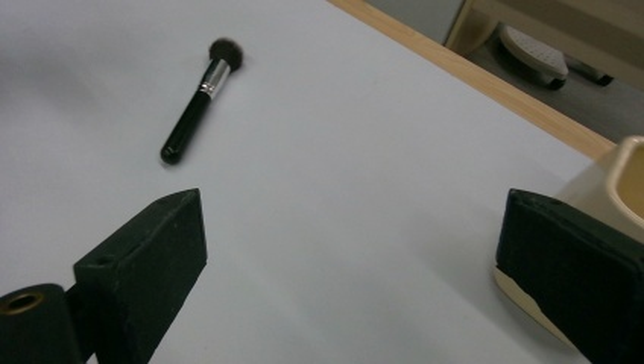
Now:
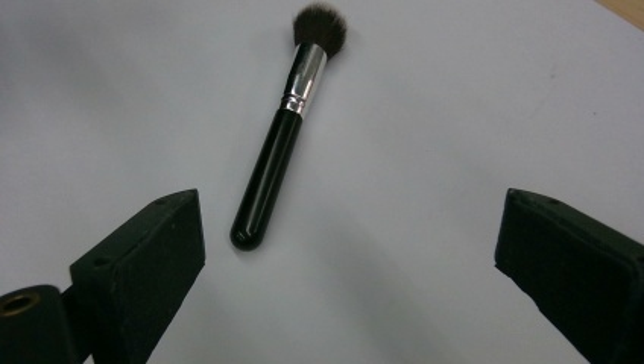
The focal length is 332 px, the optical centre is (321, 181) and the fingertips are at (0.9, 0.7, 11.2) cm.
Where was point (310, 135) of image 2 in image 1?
[218, 110]
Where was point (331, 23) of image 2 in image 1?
[231, 48]
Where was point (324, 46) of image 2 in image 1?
[228, 61]
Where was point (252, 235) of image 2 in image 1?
[175, 152]
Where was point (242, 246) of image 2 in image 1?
[167, 158]
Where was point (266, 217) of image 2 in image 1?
[185, 143]
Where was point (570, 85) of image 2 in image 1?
[385, 88]
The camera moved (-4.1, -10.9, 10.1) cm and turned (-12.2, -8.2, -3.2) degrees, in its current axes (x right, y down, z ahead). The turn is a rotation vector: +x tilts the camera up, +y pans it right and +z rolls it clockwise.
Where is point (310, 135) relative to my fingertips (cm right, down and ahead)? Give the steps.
Same point in image 1: (218, 110)
Lens distortion: small
Without the rotation = (218, 110) rotated by (12.2, 8.2, 3.2) degrees = (269, 30)
Shift in y = 30 − 135 = -105 px
Pixels from centre = 30 − 181 = -151 px
Depth = (focal length × move down − pixels from centre × move ahead) ÷ shift = (332 × (-10.9) − (-151) × 10.1) ÷ (-105) = (-3618.8 − (-1525.1)) ÷ (-105) = -2093.7 ÷ (-105) = 19.9 cm
Right of the camera = (x − centre x) × depth ÷ focal length = (310 − 321) × 19.9 ÷ 332 = -0.7 cm
Down from the camera = (y − centre y) × depth ÷ focal length = (135 − 181) × 19.9 ÷ 332 = -2.8 cm
Offset = (right, down, depth) − fingertips = (-0.7, -2.8, 19.9) − (0.9, 0.7, 11.2) = (-1.6, -3.5, 8.7) cm
Would the fingertips close on that exact spot? no
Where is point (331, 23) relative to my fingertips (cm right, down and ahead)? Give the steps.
Same point in image 1: (231, 48)
Lens distortion: small
Without the rotation = (231, 48) rotated by (12.2, 8.2, 3.2) degrees = (283, -42)
Shift in y = -42 − 23 = -65 px
Pixels from centre = -42 − 181 = -223 px
Depth = (focal length × move down − pixels from centre × move ahead) ÷ shift = (332 × (-10.9) − (-223) × 10.1) ÷ (-65) = (-3618.8 − (-2252.3)) ÷ (-65) = -1366.5 ÷ (-65) = 21.0 cm
Right of the camera ≈ 0.7 cm
Down from the camera ≈ -10.2 cm
Offset = (right, down, depth) − fingertips = (0.7, -10.2, 21.0) − (0.9, 0.7, 11.2) = (-0.2, -10.9, 9.8) cm
Would the fingertips close on that exact spot? no
